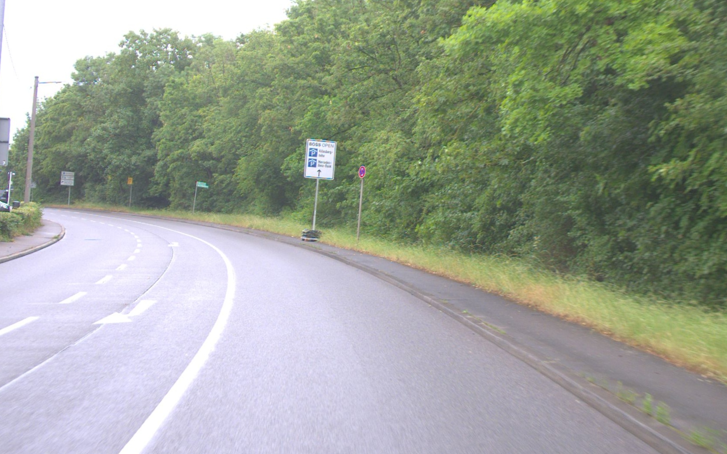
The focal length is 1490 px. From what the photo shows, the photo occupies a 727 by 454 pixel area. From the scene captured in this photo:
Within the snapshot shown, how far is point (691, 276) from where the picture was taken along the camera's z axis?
22.4 metres

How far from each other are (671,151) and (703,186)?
0.89 metres

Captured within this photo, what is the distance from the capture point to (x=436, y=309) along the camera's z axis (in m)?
22.7

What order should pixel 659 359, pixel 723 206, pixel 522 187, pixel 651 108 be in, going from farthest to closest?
1. pixel 522 187
2. pixel 651 108
3. pixel 723 206
4. pixel 659 359

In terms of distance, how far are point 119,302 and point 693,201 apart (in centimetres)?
895

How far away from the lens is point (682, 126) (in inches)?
838

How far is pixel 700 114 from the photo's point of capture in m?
19.2

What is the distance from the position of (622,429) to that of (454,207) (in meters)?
33.2

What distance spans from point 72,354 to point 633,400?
20.8 feet

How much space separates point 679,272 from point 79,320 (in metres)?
10.3

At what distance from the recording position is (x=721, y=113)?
18.9 meters

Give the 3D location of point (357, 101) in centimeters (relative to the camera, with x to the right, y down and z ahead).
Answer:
(-28, -552, 6590)

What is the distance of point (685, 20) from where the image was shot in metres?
20.7

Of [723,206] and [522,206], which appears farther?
[522,206]

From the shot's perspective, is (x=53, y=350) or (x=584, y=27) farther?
(x=584, y=27)

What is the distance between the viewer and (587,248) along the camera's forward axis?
31.2m

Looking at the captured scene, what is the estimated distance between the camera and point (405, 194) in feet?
184

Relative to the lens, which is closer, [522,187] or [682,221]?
[682,221]

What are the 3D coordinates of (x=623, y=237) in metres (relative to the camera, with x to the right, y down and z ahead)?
(4.64, 0.19, 26.45)

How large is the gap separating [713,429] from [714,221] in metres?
13.0

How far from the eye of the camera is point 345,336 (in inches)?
712

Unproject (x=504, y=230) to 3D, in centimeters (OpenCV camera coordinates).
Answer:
(377, 8, 3973)

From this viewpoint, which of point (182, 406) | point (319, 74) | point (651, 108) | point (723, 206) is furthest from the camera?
point (319, 74)
